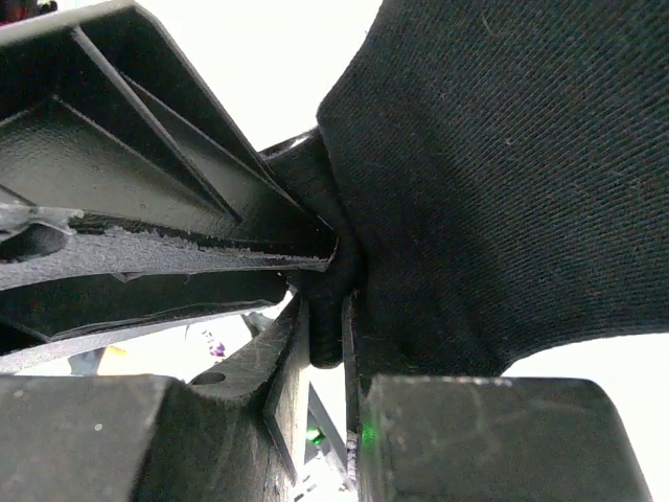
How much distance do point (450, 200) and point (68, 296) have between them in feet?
0.30

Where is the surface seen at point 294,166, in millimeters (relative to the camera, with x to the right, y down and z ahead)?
(-15, -25, 124)

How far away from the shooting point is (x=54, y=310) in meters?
0.09

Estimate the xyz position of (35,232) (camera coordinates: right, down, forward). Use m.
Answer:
(-0.046, -0.002, 0.061)

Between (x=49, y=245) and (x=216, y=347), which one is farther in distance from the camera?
(x=216, y=347)

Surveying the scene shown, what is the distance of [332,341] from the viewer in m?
0.14

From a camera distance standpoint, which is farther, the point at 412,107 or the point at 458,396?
the point at 412,107

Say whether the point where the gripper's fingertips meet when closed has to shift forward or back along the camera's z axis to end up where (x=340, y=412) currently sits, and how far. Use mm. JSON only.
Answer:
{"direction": "forward", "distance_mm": 159}

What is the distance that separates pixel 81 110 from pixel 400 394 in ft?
0.29

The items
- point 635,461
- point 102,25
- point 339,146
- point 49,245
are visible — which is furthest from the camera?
point 339,146

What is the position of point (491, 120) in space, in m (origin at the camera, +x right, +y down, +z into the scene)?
(0.027, -0.023, 0.075)

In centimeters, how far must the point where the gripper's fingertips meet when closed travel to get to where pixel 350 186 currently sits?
4.9

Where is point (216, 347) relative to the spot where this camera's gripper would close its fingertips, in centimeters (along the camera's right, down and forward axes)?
(-22.6, 16.2, 60.1)

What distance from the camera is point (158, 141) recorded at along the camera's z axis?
89mm

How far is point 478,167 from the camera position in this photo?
82 millimetres

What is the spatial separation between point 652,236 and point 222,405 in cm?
6.8

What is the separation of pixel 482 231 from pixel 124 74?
94mm

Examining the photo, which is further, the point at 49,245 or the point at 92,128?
the point at 92,128

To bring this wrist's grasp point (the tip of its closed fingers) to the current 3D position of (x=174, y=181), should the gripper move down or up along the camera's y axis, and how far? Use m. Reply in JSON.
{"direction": "up", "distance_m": 0.034}

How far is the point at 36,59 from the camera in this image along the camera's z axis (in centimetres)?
7.3

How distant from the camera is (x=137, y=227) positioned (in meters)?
0.07

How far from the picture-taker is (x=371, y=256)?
131 mm

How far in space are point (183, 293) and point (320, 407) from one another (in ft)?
0.78

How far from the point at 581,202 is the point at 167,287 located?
0.10m

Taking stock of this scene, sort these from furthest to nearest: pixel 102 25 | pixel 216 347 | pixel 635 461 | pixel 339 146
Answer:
pixel 216 347 > pixel 339 146 > pixel 102 25 > pixel 635 461

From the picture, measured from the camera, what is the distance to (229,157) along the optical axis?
0.367 feet

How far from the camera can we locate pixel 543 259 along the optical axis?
0.08 m
